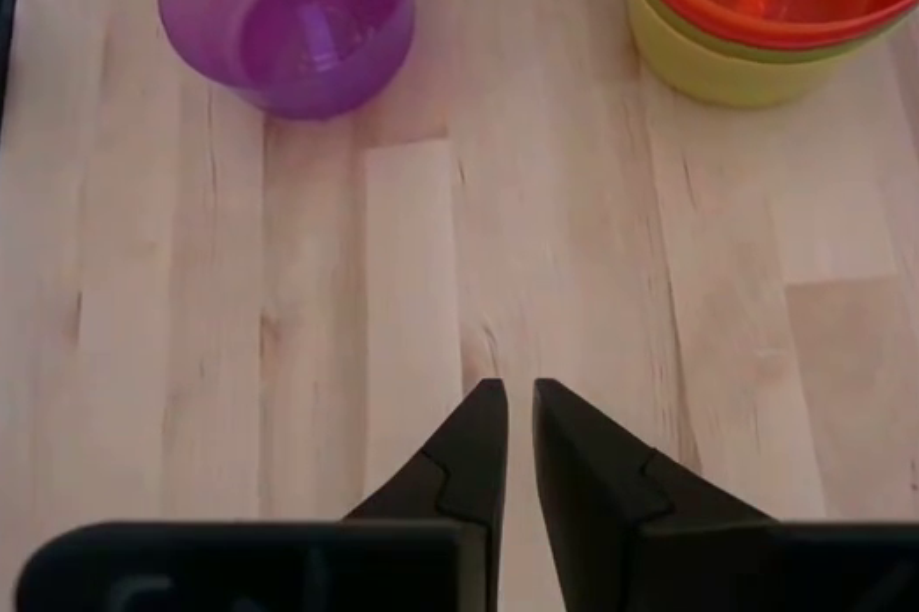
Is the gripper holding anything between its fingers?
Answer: No, there is nothing between the gripper's fingers.
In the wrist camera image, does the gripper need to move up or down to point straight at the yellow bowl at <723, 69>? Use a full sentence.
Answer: In my own camera frame, to point at the yellow bowl at <723, 69> I have to go up.
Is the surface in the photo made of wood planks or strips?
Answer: Yes, light wood strips.
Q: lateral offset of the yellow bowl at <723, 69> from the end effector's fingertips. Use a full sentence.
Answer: The lateral shift required before the jaws line up with the yellow bowl at <723, 69> is 9.1 cm to the right.
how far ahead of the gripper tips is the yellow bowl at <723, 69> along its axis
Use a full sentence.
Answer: In the pointing direction, the distance still to close between the jaws and the yellow bowl at <723, 69> is 15.2 cm.
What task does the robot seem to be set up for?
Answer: Possibly picking up or stacking bowls.
